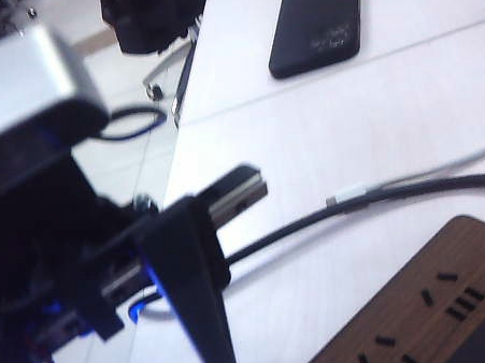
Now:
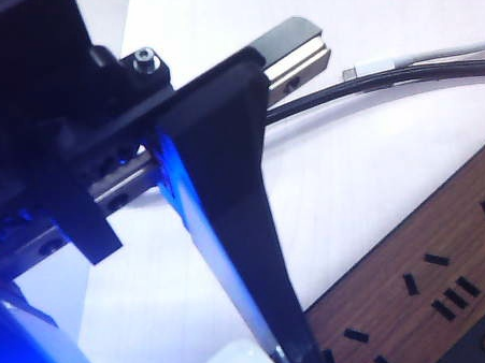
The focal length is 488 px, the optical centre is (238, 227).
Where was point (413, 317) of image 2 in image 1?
out of view
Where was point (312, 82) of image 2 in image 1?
[305, 209]
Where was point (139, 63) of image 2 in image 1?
moved
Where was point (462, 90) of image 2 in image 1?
[424, 205]
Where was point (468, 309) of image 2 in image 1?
out of view
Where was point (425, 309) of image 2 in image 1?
out of view
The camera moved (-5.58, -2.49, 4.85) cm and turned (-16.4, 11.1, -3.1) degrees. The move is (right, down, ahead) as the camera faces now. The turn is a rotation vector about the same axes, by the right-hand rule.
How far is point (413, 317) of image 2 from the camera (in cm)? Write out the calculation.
In image 1: out of view, so can't triangulate
Estimated depth ≈ 18.4 cm
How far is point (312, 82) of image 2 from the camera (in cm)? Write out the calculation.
In image 1: (305, 209)
Lens distortion: small
Corrected for the turn = (305, 209) rotated by (16.4, -11.1, 3.1) degrees = (215, 65)
Shift in x = 215 - 312 = -97 px
Pixels from centre = 215 - 238 = -23 px
Depth = (focal length * move right - pixels from centre * move ahead) / shift = (488 * (-5.58) - (-23) * 4.85) / (-97) = (-2723.04 - (-111.55)) / (-97) = -2611.49 / (-97) = 26.9 cm
